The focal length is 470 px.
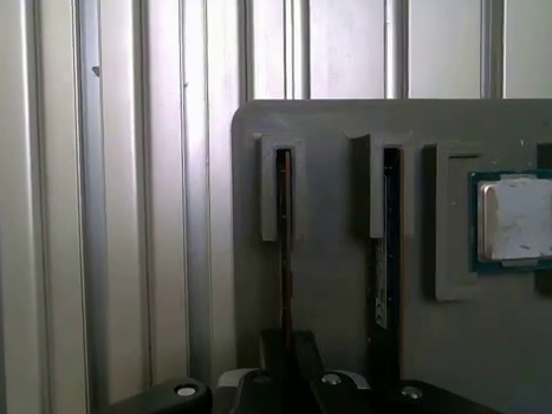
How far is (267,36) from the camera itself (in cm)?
17.7

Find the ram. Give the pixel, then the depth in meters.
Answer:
(283, 254), 0.171 meters

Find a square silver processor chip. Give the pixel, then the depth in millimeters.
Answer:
(519,219), 173 millimeters

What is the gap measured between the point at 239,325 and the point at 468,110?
120mm

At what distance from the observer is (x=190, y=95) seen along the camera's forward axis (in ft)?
0.576

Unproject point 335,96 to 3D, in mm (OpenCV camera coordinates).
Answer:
(23, -43, 181)

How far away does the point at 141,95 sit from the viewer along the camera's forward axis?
6.85 inches

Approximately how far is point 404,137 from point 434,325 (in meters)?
0.078

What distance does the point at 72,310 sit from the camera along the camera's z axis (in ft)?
0.579

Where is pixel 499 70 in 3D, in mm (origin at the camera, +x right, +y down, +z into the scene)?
(89, -54, 188)

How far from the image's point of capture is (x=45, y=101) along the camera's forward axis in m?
0.170

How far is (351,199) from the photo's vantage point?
0.177m

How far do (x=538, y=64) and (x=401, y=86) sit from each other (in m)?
0.057

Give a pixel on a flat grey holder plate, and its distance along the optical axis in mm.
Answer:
(501, 374), 190 mm

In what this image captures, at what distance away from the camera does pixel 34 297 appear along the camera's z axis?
0.175 metres

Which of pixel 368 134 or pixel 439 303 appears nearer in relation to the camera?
pixel 368 134

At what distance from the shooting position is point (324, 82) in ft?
0.592

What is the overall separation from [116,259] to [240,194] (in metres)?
0.054

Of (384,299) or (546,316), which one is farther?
(546,316)
